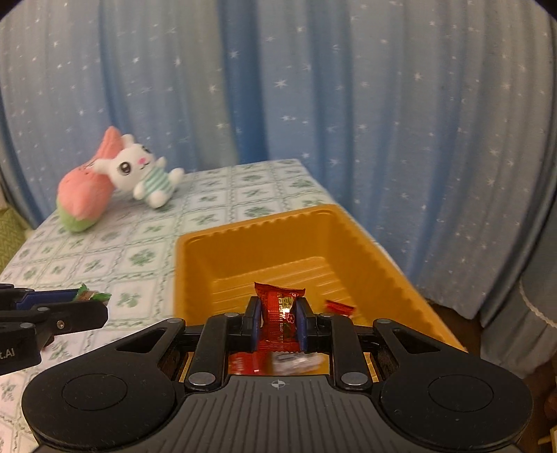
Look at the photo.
The orange tray located at (195, 251) further away than the red snack packet located at (278, 313)? Answer yes or no.
=> yes
Which one is more in the foreground, the spot at (118, 112) or the spot at (256, 253)?
=> the spot at (256, 253)
what's the real distance the red snack packet located at (278, 313) to the orange tray located at (195, 251)
=> 20.8 cm
What is the depth value of the spot at (279, 337)?
=> 12.0 cm
Let me know the depth of the spot at (260, 26).
=> 51.9 cm
I'm wondering how far the spot at (337, 29) is from the spot at (212, 40).
=> 33.7 cm
